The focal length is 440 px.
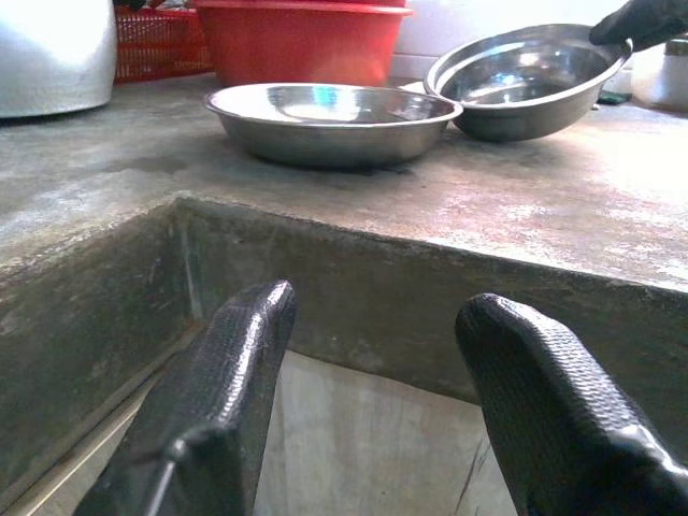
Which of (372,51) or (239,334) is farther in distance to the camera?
(372,51)

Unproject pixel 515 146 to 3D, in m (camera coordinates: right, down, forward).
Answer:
(0.127, -0.084, 0.323)

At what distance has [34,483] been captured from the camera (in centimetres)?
16.9

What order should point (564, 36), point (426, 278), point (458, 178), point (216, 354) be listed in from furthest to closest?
point (564, 36)
point (458, 178)
point (426, 278)
point (216, 354)

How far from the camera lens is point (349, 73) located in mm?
498

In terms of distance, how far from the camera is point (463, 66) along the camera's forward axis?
0.375m

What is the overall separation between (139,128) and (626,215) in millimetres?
331

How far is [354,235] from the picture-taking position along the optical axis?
0.608ft

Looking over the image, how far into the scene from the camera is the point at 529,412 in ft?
0.232

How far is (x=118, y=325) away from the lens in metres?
0.190

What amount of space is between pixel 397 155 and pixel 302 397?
0.152m

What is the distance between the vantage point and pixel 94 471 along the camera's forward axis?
7.70 inches

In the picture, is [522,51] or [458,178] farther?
[522,51]

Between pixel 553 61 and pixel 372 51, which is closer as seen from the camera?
pixel 553 61

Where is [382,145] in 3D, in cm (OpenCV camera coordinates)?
(2.0, -6.1, 23.3)

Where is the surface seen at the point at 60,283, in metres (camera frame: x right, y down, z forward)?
(-0.104, 0.009, 0.159)

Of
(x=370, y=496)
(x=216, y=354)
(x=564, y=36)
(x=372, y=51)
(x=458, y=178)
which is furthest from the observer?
(x=372, y=51)

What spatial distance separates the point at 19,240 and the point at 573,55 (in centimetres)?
39.5

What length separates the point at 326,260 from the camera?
0.195 metres

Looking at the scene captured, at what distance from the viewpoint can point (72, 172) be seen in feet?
0.781

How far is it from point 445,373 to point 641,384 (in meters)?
0.076

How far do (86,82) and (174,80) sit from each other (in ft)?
0.861
